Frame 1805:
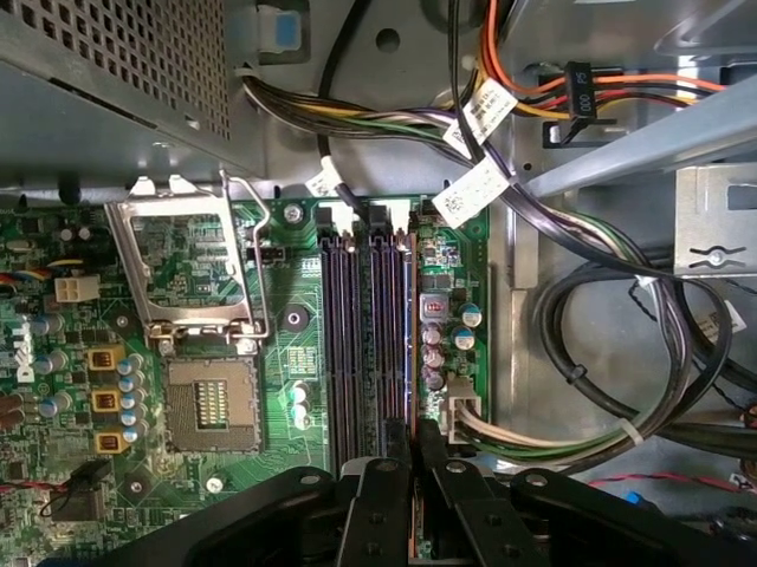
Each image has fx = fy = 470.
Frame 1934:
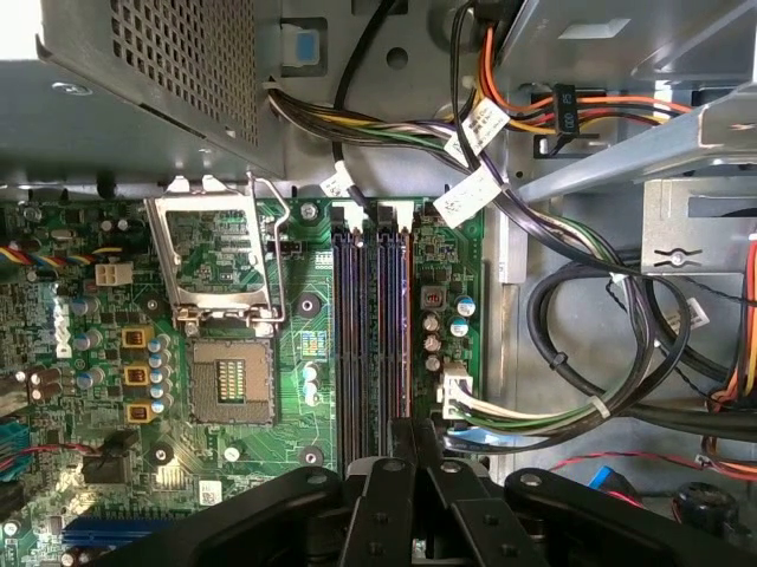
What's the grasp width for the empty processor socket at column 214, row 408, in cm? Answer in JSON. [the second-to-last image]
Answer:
{"estimate_cm": 4.0}
